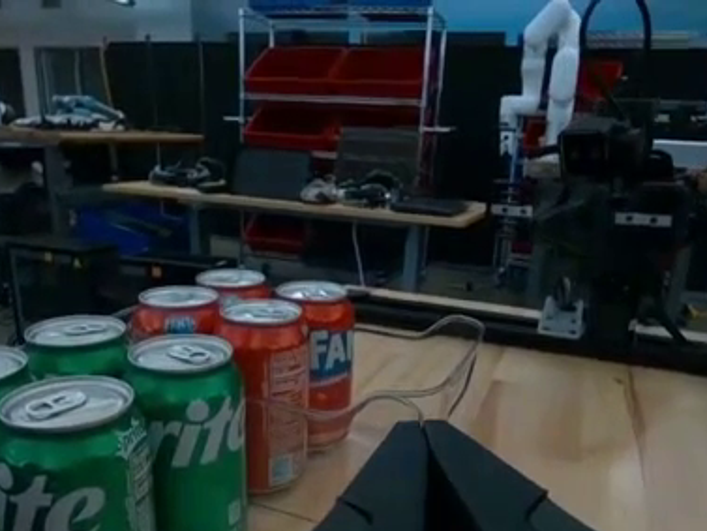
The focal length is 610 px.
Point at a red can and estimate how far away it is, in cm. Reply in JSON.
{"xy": [265, 329], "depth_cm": 38.7}
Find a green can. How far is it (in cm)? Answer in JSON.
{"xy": [184, 378], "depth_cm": 31.0}
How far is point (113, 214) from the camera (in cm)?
367.2
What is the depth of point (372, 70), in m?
3.509
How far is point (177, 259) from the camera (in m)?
2.807
